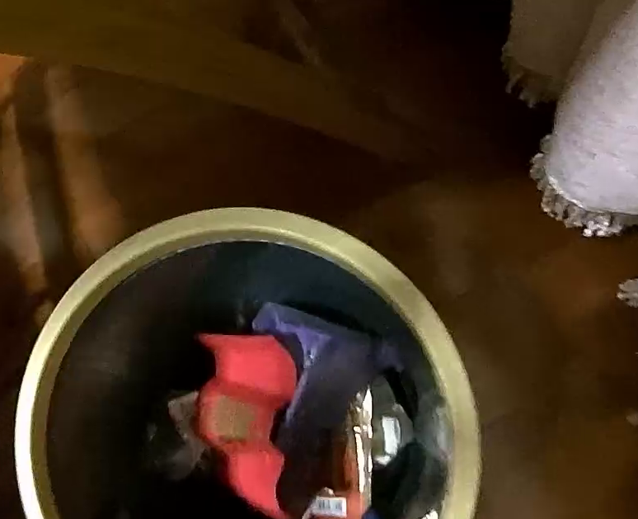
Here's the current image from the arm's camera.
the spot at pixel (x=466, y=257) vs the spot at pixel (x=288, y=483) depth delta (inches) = 5.2
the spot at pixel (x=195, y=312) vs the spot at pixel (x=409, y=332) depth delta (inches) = 3.8
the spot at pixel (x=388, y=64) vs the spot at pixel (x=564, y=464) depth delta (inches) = 4.7
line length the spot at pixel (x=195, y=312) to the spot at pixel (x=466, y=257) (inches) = 9.5
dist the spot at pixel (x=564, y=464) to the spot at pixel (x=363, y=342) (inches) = 9.2
